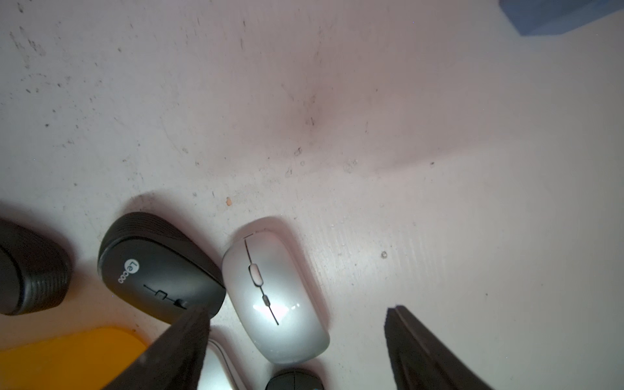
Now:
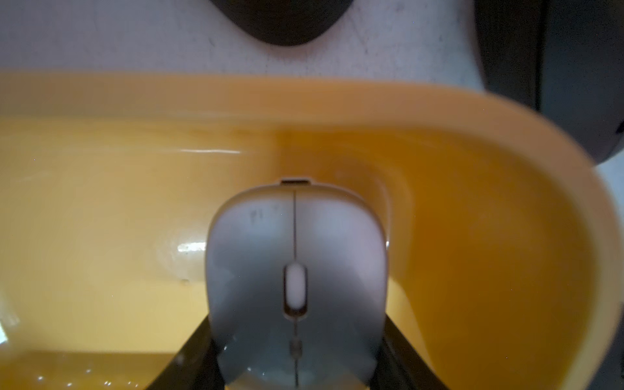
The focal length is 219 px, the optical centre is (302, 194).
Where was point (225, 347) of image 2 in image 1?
moved
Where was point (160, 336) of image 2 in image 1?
out of view
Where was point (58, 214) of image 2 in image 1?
out of view
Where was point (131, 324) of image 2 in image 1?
out of view
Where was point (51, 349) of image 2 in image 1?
out of view
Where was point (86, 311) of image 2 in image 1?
out of view
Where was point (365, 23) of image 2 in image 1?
[82, 277]
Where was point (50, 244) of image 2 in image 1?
out of view
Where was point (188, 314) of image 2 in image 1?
out of view
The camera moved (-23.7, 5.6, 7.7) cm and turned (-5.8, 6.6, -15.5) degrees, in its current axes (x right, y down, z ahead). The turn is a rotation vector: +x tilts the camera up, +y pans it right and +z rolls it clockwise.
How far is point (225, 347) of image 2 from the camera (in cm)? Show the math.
Match in image 1: it moved, so can't triangulate
Depth by eye ≈ 6.9 cm
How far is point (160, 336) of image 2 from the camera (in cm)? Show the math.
Match in image 1: out of view, so can't triangulate
Depth by eye ≈ 12.6 cm
